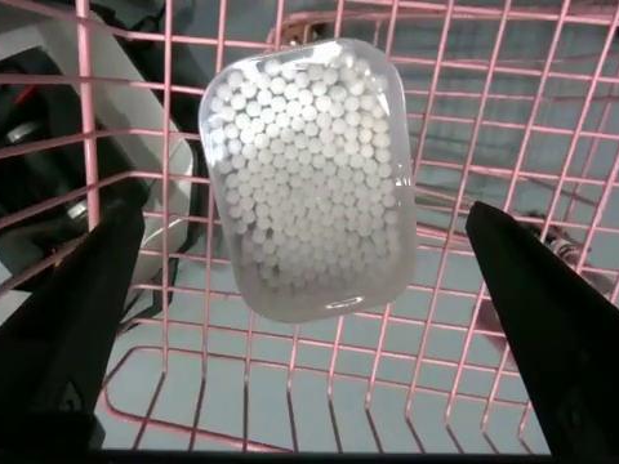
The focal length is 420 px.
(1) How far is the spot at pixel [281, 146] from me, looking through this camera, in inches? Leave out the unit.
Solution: 5.2
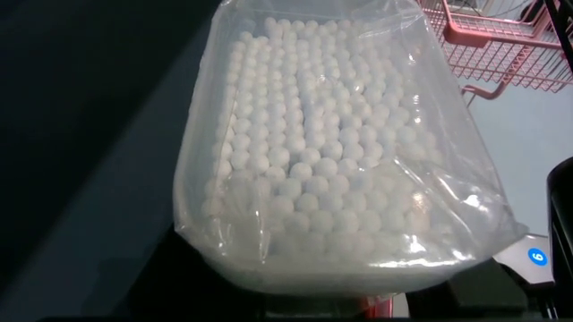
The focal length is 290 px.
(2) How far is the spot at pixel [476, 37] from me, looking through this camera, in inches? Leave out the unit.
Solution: 23.2
